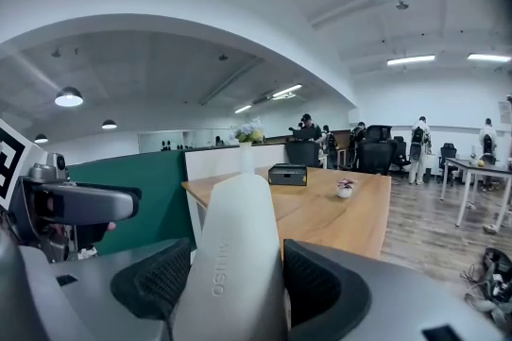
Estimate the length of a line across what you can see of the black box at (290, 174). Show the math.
True span ≈ 19.3 cm
Edge pixels: (268, 174), (306, 174)
Span in the image = 306 − 268 = 38 px
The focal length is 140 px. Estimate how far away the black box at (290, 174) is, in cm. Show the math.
Depth = focal length × true span ÷ span in the image = 140 × 19.3 ÷ 38 = 71.1 cm
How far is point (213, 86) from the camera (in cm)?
476.6
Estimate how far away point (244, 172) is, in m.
0.838
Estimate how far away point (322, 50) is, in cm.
218.1
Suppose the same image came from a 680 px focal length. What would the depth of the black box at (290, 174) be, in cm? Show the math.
Depth = focal length × true span ÷ span in the image = 680 × 19.3 ÷ 38 = 345.4 cm
